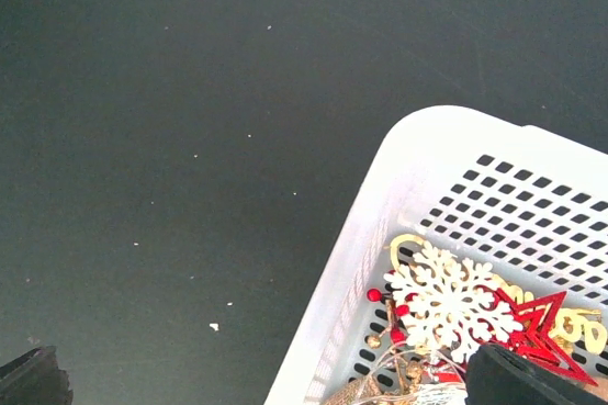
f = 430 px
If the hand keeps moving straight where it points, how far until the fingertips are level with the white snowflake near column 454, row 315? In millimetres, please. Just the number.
143
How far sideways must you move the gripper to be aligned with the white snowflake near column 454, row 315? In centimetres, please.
right 11.9
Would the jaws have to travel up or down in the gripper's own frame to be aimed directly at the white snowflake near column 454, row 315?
down
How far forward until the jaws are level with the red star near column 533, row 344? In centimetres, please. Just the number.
13.6
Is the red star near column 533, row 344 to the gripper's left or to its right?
right
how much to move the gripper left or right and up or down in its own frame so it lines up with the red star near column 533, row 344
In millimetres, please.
right 169, down 114
